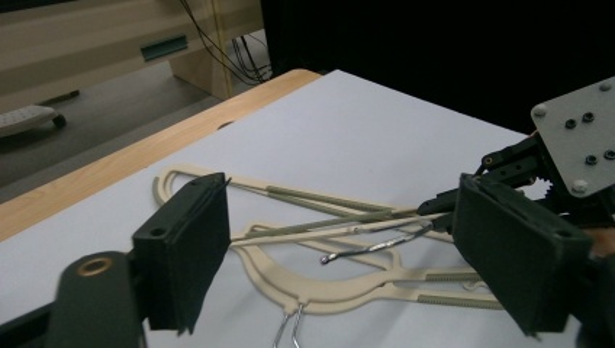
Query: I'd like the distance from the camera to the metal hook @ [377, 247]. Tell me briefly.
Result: Maybe 0.310 m.
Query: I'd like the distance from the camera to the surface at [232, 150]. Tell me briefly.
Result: Maybe 0.427 m.
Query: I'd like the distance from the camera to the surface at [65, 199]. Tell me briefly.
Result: Maybe 0.388 m.
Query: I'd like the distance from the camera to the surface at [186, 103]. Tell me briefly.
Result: Maybe 1.755 m.
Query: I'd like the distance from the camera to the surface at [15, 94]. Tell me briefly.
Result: Maybe 1.090 m.
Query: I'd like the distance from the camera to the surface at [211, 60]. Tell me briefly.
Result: Maybe 1.675 m.
